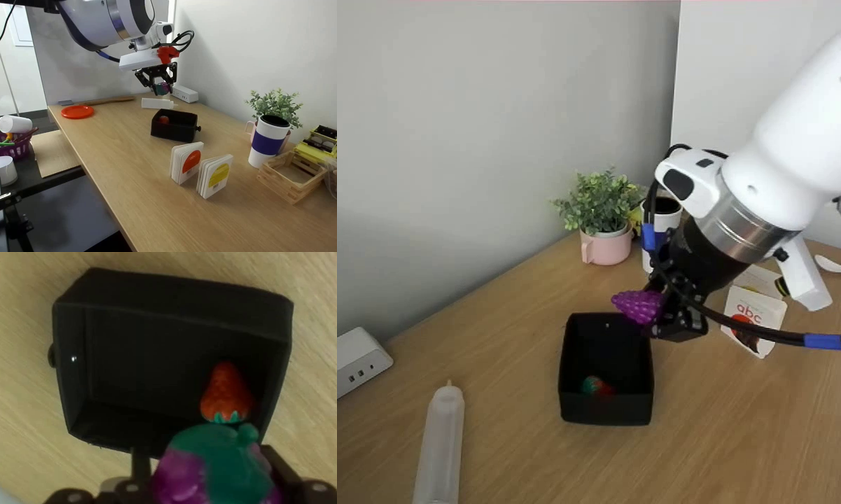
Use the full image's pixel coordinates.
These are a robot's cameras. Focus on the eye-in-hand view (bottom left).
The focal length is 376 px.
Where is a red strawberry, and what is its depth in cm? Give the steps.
Position in the image: (226, 393)
Endpoints: (207, 386), (253, 405)
Size in pixels = √((253 − 207)² + (405 − 386)²) = 50 px
Physical size ≈ 4.2 cm
Distance from the camera = focal length × physical size / size in pixels = 376 × 4.2 / 50 = 31.6 cm
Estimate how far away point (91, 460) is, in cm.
47.8
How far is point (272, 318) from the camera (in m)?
0.252
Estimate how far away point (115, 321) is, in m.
0.333
